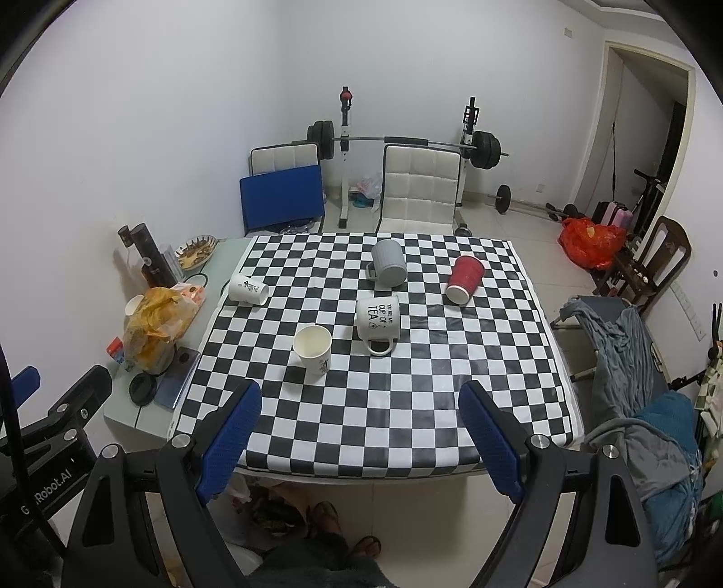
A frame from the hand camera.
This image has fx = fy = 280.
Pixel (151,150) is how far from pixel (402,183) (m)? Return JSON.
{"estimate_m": 1.21}
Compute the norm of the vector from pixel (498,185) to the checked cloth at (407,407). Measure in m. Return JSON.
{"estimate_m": 2.75}
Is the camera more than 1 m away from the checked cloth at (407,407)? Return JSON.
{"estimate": false}
